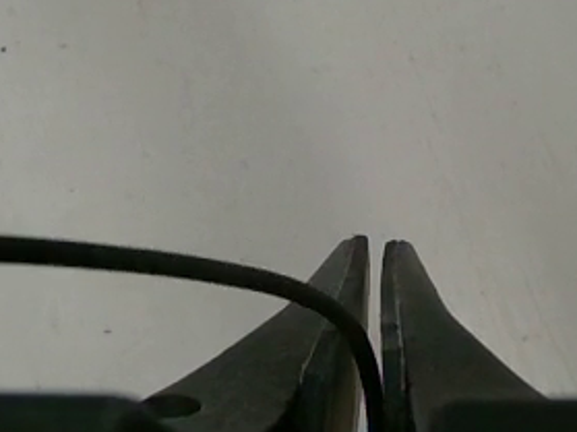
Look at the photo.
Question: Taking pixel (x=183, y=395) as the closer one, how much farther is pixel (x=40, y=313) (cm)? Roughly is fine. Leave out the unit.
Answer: 27

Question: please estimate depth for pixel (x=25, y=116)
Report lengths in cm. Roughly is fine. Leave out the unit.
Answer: 38

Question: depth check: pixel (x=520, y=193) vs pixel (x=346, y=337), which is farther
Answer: pixel (x=520, y=193)

